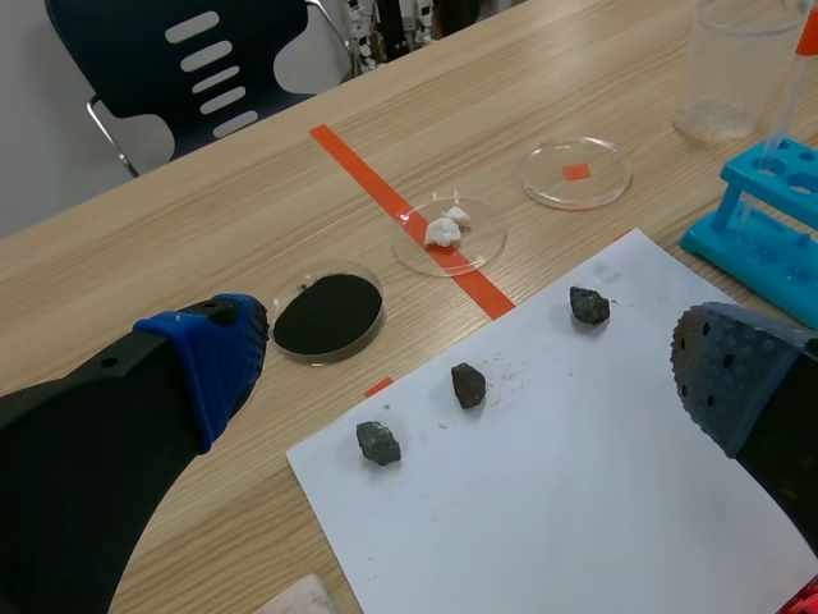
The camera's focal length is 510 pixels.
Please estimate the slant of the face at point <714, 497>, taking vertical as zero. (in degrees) 89
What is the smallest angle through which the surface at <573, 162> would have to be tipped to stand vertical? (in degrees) 89
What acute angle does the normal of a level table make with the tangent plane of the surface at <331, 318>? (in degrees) 87
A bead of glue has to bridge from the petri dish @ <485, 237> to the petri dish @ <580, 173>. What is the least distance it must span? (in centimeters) 3.6
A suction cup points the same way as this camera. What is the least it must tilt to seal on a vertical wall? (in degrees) 51
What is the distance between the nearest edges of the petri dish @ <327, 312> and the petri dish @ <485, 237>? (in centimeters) 2.5
